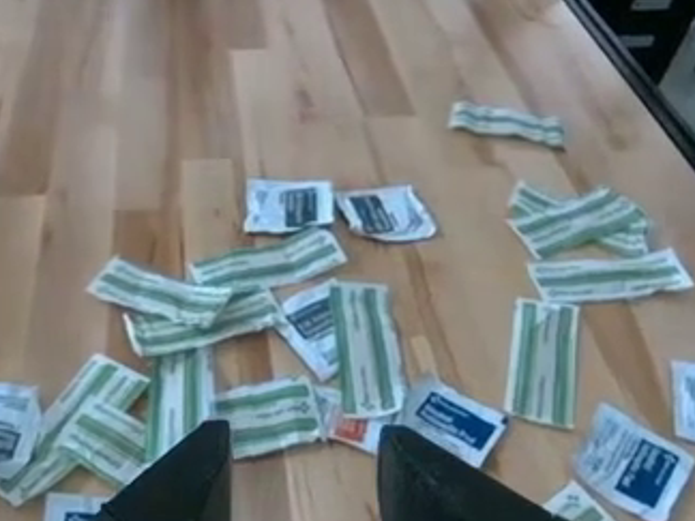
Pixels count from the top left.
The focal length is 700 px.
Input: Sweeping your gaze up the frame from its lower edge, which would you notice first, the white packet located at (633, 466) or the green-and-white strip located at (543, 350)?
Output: The white packet.
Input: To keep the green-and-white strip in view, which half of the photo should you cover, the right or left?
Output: Left.
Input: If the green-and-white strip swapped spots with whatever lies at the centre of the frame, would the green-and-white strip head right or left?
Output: Left.
